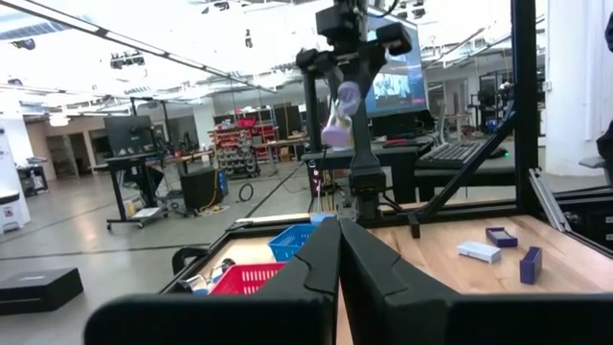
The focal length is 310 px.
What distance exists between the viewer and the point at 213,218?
3174 mm

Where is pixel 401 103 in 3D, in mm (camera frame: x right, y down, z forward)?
(364, -281, 1221)

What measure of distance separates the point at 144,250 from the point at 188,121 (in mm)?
2360

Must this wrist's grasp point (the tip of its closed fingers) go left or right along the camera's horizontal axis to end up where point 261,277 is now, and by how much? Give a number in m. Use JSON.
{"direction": "left", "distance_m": 0.086}

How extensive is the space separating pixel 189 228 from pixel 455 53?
3.736 metres

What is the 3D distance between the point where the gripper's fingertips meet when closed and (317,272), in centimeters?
4.4

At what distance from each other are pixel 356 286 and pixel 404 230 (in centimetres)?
62.4

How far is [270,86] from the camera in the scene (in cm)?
438.3

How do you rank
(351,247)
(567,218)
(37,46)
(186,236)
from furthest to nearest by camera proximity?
1. (37,46)
2. (186,236)
3. (567,218)
4. (351,247)

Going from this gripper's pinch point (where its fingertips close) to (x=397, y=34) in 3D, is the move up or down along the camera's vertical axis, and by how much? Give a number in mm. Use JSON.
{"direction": "up", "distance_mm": 238}

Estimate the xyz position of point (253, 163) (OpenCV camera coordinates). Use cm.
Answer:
(-79.5, -16.9, 441.6)

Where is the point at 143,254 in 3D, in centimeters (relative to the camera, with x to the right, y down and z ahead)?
(-135.8, 64.7, 252.1)

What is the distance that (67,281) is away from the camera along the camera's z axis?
2.044 m

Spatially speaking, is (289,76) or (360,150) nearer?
(360,150)

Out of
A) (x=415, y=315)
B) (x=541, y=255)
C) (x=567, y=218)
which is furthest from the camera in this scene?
(x=567, y=218)

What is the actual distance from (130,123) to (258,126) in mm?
1653

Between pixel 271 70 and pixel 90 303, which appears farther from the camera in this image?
pixel 271 70

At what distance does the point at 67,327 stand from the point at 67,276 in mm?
480

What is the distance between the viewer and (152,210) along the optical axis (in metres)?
3.401

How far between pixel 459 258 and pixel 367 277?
0.524m

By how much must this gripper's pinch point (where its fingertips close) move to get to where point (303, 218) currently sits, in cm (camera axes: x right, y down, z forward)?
(-2.6, 9.2, 68.3)

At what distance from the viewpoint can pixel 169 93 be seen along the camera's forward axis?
4.375 m

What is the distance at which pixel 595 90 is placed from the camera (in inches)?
108.36

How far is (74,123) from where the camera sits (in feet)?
14.367

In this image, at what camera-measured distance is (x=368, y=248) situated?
0.260 feet

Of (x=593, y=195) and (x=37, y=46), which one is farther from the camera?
(x=37, y=46)

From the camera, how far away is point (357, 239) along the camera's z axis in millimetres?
85
